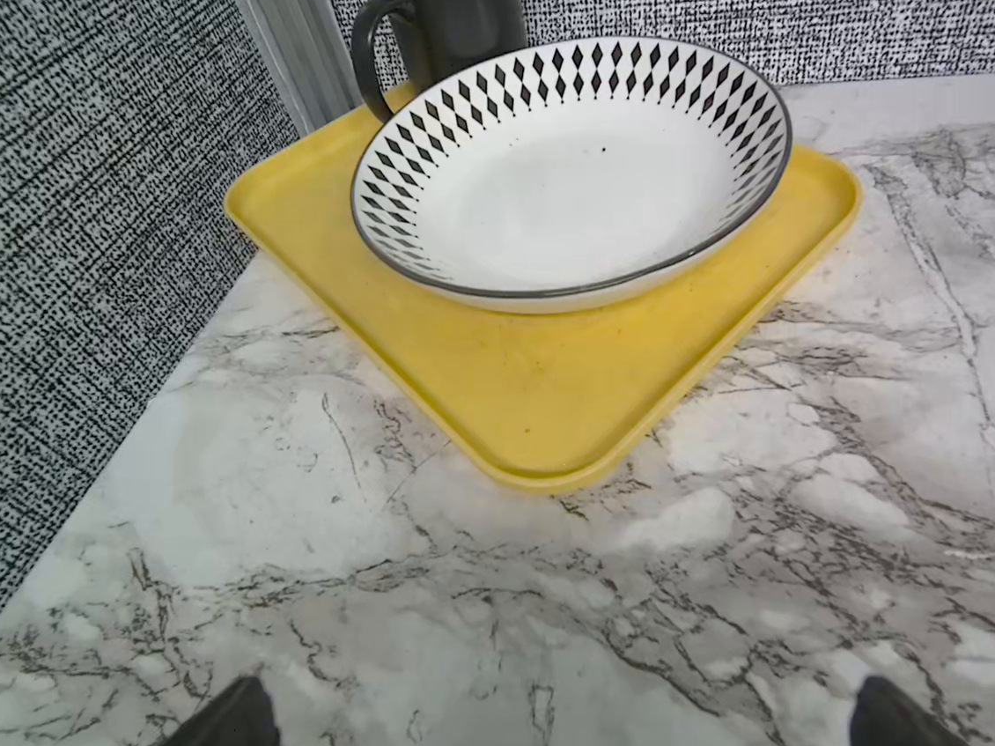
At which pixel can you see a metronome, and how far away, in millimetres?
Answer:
No metronome visible.
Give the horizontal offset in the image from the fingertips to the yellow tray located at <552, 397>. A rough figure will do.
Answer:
2 mm right.
